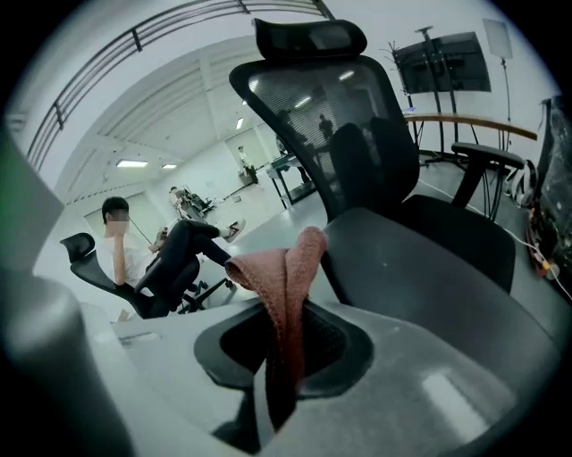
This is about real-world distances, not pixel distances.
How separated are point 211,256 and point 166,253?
33.5 centimetres

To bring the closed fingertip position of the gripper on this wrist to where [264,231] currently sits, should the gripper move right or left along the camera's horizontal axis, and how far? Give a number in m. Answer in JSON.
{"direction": "left", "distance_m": 0.277}

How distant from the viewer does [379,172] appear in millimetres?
320

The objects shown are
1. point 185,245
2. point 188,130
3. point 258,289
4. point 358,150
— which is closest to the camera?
point 258,289

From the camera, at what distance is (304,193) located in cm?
190.6

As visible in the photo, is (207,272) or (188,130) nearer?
(207,272)

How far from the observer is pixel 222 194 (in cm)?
553.5

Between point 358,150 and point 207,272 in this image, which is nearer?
point 358,150

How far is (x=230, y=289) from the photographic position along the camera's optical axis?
107.1cm

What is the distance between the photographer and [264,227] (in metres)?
1.72

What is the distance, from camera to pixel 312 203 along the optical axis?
1.68 m

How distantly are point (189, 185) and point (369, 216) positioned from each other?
22.125 ft

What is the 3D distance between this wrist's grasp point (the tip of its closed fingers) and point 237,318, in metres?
0.05

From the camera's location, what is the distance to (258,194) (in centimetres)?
432.8

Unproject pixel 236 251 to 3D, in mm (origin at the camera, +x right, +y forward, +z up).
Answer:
(-618, 1535, -251)

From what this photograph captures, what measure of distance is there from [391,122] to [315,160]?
325 millimetres

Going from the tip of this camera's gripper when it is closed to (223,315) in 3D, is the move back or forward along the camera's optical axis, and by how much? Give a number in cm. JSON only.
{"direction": "back", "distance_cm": 4.2}

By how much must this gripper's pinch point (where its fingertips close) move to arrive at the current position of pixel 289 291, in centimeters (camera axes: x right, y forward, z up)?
(0.7, -1.9, 1.1)

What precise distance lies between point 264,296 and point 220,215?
15.556ft

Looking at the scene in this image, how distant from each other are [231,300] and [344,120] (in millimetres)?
1247

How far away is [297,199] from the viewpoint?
1.89m

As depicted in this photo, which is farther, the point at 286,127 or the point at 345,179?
the point at 345,179

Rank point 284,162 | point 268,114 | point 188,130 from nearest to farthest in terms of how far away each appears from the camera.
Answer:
1. point 268,114
2. point 284,162
3. point 188,130

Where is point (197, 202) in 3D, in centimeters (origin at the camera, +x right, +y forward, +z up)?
(-385.0, 500.6, 118.7)

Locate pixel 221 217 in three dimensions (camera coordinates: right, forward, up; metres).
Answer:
(-2.115, 3.984, 0.407)

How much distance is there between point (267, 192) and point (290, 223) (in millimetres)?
2840

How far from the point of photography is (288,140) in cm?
24.9
